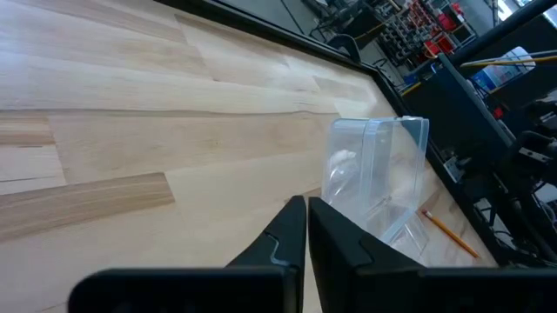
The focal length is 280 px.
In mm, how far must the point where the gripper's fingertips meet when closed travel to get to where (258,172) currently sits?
127

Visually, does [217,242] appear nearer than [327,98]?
Yes

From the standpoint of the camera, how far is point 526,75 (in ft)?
3.343

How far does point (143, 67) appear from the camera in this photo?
0.680ft

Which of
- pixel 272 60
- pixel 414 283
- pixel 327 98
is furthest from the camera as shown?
pixel 327 98

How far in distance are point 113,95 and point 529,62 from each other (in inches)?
50.56

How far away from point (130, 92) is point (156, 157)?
5.2cm

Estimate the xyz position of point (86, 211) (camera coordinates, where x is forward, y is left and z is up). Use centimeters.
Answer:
(13.5, 9.4, -2.5)

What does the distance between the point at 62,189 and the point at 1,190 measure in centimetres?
2.1

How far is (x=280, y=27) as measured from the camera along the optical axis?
401 millimetres

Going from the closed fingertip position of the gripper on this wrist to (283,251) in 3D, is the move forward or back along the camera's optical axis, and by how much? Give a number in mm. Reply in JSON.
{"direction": "back", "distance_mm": 45}

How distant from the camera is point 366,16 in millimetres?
3263

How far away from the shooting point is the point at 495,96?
3.566 ft

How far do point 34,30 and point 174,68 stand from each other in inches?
3.43

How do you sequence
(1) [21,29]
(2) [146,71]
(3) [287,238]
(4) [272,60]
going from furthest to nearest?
(4) [272,60], (2) [146,71], (1) [21,29], (3) [287,238]

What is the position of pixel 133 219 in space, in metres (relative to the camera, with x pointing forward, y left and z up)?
(0.148, 0.078, -0.032)

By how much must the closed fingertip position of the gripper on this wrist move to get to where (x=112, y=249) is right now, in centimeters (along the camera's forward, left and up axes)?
(2.4, 9.1, -2.4)

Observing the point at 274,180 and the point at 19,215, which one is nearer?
the point at 19,215

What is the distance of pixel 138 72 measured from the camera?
20.2 cm

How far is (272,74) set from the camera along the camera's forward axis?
34.0cm

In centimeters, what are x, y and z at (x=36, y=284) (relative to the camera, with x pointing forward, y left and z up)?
(10.8, 9.5, -4.9)

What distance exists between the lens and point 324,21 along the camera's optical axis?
10.978 ft

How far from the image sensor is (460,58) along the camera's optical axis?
1012 mm

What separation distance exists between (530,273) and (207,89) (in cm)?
24.1

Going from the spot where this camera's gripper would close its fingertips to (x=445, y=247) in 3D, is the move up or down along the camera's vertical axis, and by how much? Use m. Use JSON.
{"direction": "down", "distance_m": 0.119}

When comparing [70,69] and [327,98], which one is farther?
[327,98]

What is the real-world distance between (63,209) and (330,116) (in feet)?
1.066
